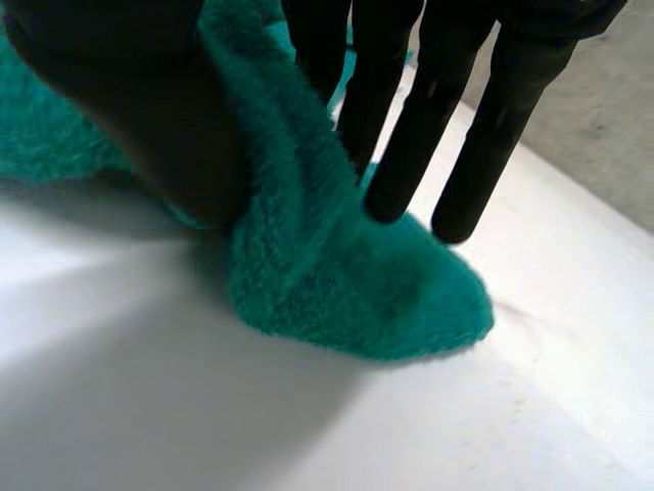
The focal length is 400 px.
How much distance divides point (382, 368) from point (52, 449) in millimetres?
99

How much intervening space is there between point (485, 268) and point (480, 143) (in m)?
0.134

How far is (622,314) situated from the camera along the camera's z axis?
0.284m

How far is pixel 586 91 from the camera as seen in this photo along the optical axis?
22.65 inches

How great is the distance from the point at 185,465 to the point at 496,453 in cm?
10.4

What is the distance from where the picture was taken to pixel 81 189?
144 millimetres

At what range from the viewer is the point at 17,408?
91mm

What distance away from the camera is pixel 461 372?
0.528 ft

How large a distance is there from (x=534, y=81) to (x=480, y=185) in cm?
3.2

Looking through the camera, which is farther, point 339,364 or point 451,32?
point 339,364

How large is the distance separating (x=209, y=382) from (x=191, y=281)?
3.6 centimetres

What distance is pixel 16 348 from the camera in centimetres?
9.9

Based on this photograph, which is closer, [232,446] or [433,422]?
[232,446]

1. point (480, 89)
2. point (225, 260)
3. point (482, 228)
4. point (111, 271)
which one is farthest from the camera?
point (480, 89)

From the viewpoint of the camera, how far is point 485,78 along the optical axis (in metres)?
0.644

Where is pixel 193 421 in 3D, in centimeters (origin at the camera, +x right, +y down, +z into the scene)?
(-3.4, 4.7, 10.5)

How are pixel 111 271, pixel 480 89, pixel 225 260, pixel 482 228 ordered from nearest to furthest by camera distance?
pixel 111 271, pixel 225 260, pixel 482 228, pixel 480 89

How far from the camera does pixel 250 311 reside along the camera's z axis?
0.132 metres

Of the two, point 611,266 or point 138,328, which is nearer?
point 138,328

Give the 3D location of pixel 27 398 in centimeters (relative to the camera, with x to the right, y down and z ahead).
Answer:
(-6.9, 3.6, 9.3)

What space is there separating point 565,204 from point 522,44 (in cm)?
42.8

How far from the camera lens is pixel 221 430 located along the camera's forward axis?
0.347 feet

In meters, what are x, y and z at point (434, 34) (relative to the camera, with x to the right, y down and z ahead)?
(0.032, -0.060, 0.115)
